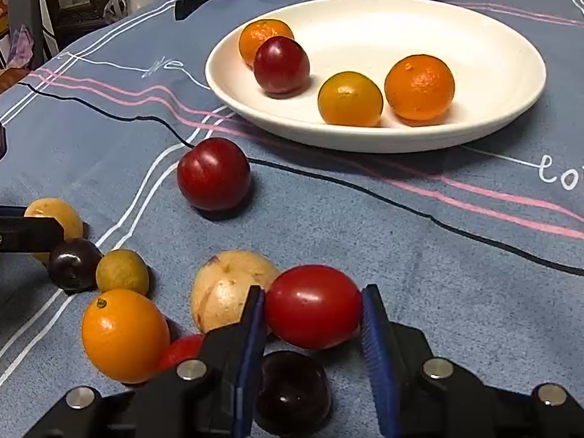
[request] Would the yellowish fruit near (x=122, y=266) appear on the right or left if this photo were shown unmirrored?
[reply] Left.
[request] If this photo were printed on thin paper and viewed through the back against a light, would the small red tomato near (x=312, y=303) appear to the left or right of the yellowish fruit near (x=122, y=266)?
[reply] Left.
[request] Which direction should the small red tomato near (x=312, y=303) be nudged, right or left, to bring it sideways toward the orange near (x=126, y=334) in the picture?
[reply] Left.
